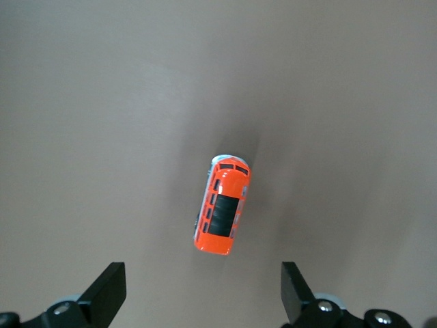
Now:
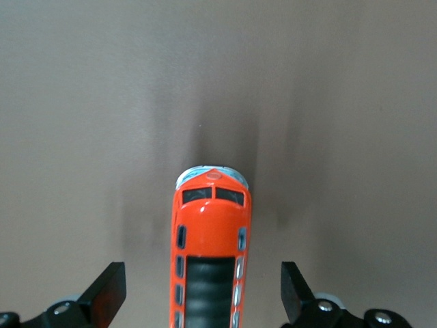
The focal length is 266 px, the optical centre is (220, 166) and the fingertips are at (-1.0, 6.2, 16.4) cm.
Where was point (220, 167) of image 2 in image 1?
[236, 157]
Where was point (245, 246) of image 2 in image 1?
[244, 196]
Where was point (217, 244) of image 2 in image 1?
[232, 190]
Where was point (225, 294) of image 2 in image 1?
[231, 216]
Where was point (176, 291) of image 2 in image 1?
[207, 211]
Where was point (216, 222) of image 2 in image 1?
[234, 180]
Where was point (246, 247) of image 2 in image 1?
[245, 197]
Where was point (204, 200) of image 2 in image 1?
[230, 169]
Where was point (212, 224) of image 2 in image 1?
[231, 181]
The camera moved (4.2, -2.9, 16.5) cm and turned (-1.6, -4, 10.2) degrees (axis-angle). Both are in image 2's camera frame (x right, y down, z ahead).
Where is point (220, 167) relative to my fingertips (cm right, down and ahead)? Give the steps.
Same point in image 1: (236, 157)
Lens distortion: small
Corrected for the turn = (236, 157) rotated by (1.6, 4, -10.2) degrees = (252, 145)
Shift in x = 252 - 220 = 32 px
Pixels from centre = 252 - 220 = 32 px
Depth = (focal length * move right - pixels from centre * move ahead) / shift = (266 * 4.2 - 32 * 16.5) / 32 = (1117.2 - 528) / 32 = 589.2 / 32 = 18.4 cm
Right of the camera = (x - centre x) * depth / focal length = (220 - 220) * 18.4 / 266 = 0.0 cm
Down from the camera = (y - centre y) * depth / focal length = (167 - 166) * 18.4 / 266 = 0.1 cm
From the fingertips = (right, down, depth) - fingertips = (0.0, 0.1, 18.4) - (-1.0, 6.2, 16.4) = (1.0, -6.1, 2.0) cm
Between the fingers? no
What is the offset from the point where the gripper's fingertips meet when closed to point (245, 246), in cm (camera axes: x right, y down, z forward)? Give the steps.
Same point in image 1: (244, 196)
Lens distortion: small
Corrected for the turn = (244, 196) rotated by (1.6, 4, -10.2) degrees = (267, 182)
Shift in y = 182 - 246 = -64 px
Pixels from centre = 182 - 166 = 16 px
Depth = (focal length * move down - pixels from centre * move ahead) / shift = (266 * (-2.9) - 16 * 16.5) / (-64) = (-771.4 - 264) / (-64) = -1035.4 / (-64) = 16.2 cm
Right of the camera = (x - centre x) * depth / focal length = (245 - 220) * 16.2 / 266 = 1.5 cm
Down from the camera = (y - centre y) * depth / focal length = (246 - 166) * 16.2 / 266 = 4.9 cm
From the fingertips = (right, down, depth) - fingertips = (1.5, 4.9, 16.2) - (-1.0, 6.2, 16.4) = (2.5, -1.3, -0.2) cm
Between the fingers? maybe
